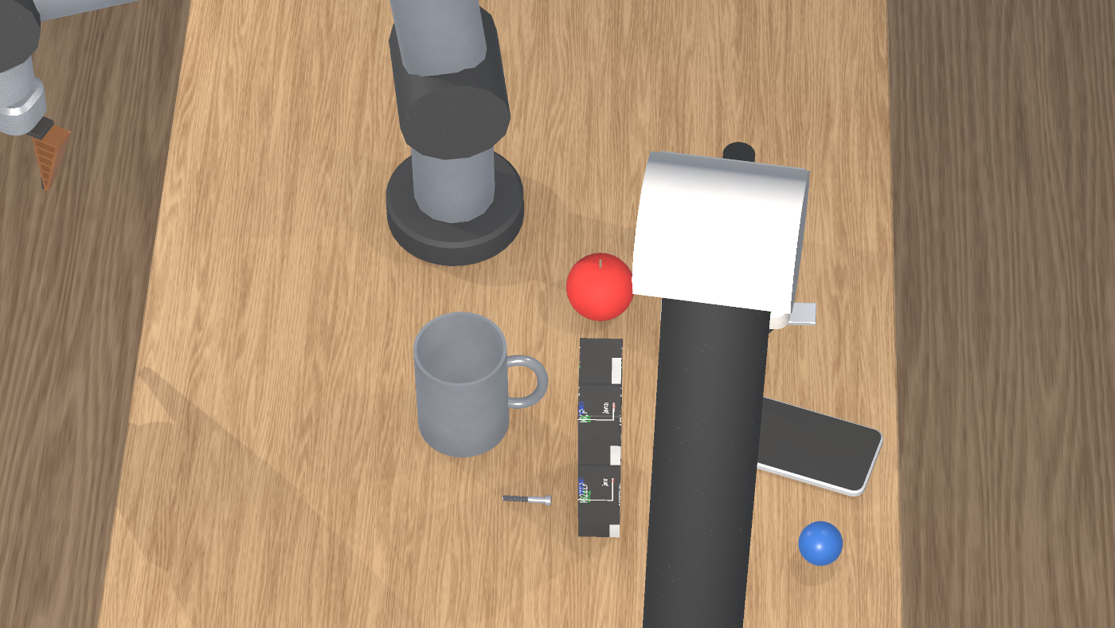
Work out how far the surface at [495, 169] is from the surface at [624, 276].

Around 0.19m.

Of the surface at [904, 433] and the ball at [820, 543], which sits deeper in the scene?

The surface at [904, 433], I'd say.

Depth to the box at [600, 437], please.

Maybe 2.90m.

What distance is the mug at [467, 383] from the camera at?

Approximately 3.00m.

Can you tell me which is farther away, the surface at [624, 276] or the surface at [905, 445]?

It's the surface at [905, 445].

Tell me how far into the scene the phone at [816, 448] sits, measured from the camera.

Maybe 3.07m.

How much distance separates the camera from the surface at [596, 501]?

2.98m.

